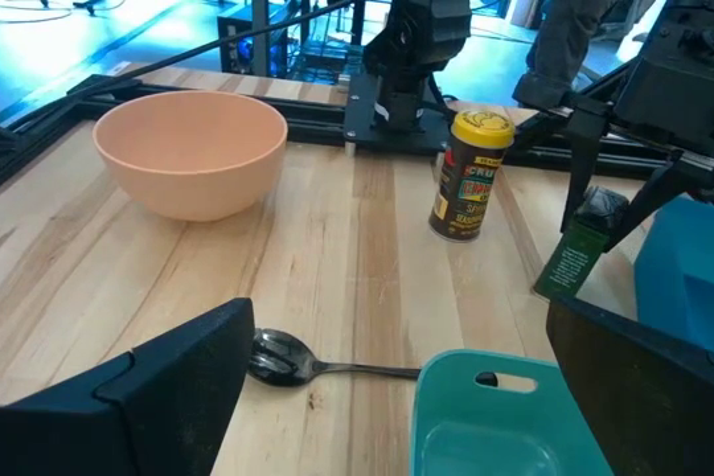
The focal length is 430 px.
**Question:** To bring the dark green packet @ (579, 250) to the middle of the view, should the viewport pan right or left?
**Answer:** right

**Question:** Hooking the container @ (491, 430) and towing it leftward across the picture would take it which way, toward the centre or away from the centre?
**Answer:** toward the centre

